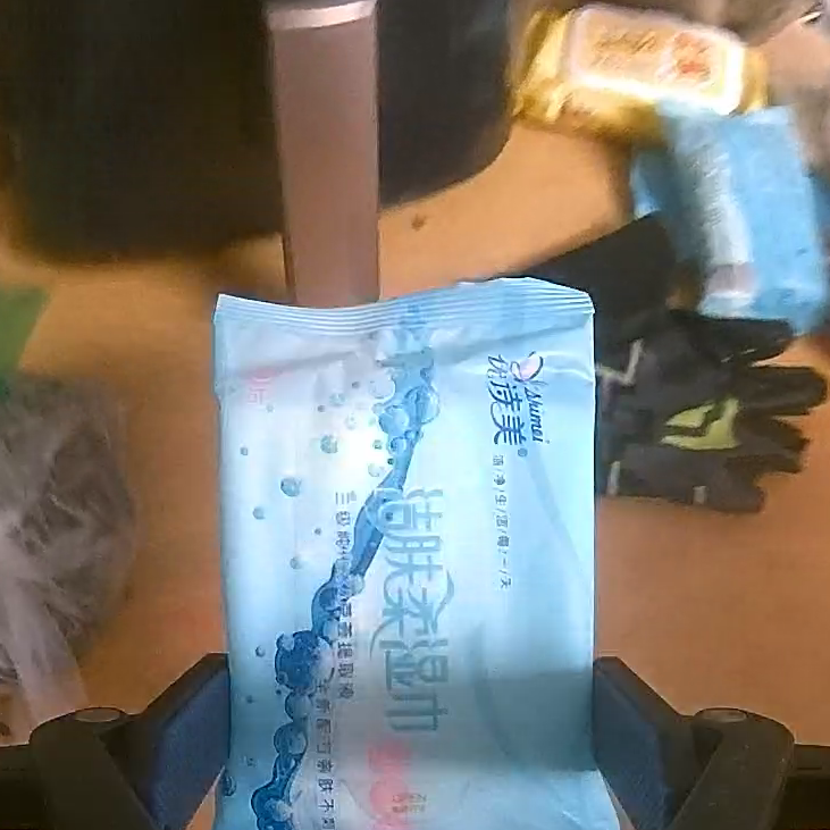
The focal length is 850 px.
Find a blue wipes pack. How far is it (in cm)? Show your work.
Location: (404, 474)
Edges: (223, 589), (592, 591)
Span in the image = √((592 − 223)² + (591 − 589)²) = 369 px
Actual span ≈ 6.1 cm
Distance = focal length × actual span / span in the image = 850 × 6.1 / 369 = 14.1 cm
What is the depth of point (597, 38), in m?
0.390
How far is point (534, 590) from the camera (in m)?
0.137
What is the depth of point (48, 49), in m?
0.230
